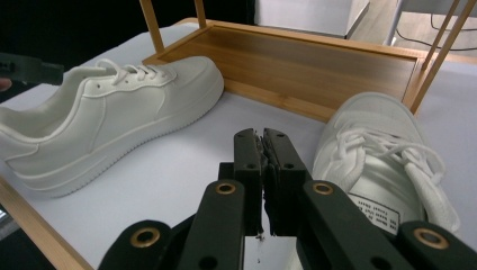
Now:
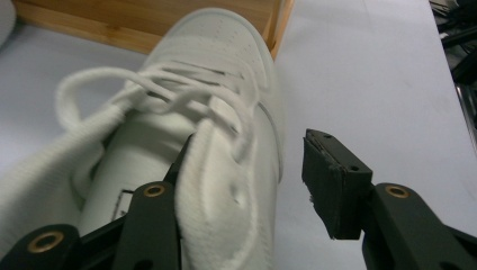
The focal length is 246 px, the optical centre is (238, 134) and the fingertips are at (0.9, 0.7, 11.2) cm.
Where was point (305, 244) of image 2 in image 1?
out of view
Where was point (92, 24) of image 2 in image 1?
[269, 93]
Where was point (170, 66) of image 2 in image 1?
[368, 131]
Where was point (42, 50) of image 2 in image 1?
[236, 108]
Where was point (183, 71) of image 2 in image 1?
[376, 134]
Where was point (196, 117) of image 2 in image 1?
[390, 161]
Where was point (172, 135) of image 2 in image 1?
[375, 168]
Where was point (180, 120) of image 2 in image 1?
[378, 161]
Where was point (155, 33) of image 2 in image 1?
[312, 102]
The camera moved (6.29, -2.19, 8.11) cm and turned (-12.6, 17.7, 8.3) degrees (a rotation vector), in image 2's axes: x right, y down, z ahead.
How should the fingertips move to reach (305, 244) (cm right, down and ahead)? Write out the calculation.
Match in image 1: out of view, so can't triangulate
Depth: about 15.3 cm
Right of the camera = (x - centre x) * depth / focal length = (305 - 238) * 15.3 / 246 = 4.2 cm
Down from the camera = (y - centre y) * depth / focal length = (244 - 134) * 15.3 / 246 = 6.8 cm
Offset = (right, down, depth) - fingertips = (4.2, 6.8, 15.3) - (0.9, 0.7, 11.2) = (3.3, 6.1, 4.1) cm
Between the fingers? no
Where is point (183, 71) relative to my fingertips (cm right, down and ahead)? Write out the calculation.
Match in image 1: (376, 134)
Lens distortion: small
Without the rotation = (376, 134) rotated by (12.6, -17.7, -8.3) degrees = (286, 69)
Disparity in x = 286 - 183 = 103 px
Pixels from centre = 286 - 238 = 48 px
Depth = (focal length * move right - pixels from centre * move ahead) / disparity = (246 * 6.29 - 48 * 8.11) / 103 = (1547.34 - 389.28) / 103 = 1158.06 / 103 = 11.2 cm
Right of the camera = (x - centre x) * depth / focal length = (183 - 238) * 11.2 / 246 = -2.5 cm
Down from the camera = (y - centre y) * depth / focal length = (71 - 134) * 11.2 / 246 = -2.9 cm
Offset = (right, down, depth) - fingertips = (-2.5, -2.9, 11.2) - (0.9, 0.7, 11.2) = (-3.4, -3.6, 0.0) cm
Between the fingers? no
